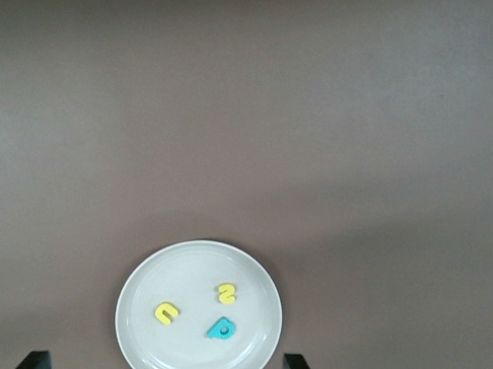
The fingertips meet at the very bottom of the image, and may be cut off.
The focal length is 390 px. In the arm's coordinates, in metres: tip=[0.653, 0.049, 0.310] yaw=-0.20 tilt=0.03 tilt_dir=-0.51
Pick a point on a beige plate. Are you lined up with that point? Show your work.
Beige plate: at (144, 350)
Spot straight below the gripper: (177, 237)
Error right in the picture ≈ -0.043 m
Error up in the picture ≈ -0.140 m
Picture right, in the arm's axes = (cos(yaw), sin(yaw)) = (cos(-0.20), sin(-0.20)) = (0.980, -0.199)
Picture up, in the arm's axes = (-sin(yaw), cos(yaw)) = (0.199, 0.980)
Move = error right · picture right + error up · picture up = -0.043 · (0.980, -0.199) + (-0.140) · (0.199, 0.980) = (-0.070, -0.129) m
Goal = tip + move = (0.653, 0.049) + (-0.070, -0.129) = (0.583, -0.080) m
Length of the move = √((-0.070)² + (-0.129)²) = 0.147 m
Lined up (within 0.02 m)? 0.147 ≥ 0.02, so no
